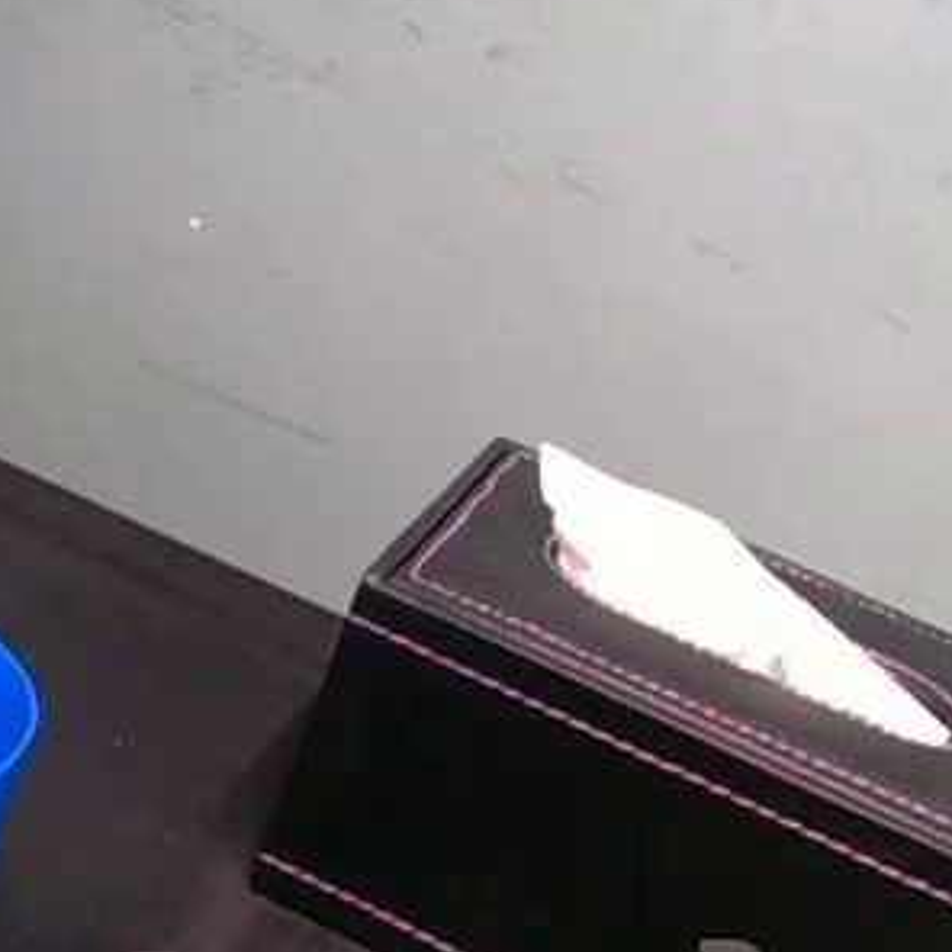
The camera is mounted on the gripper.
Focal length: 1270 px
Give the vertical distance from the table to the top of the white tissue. Its top is 4.5 inches up.
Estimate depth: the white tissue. Roughly 12.2 inches from the viewpoint.
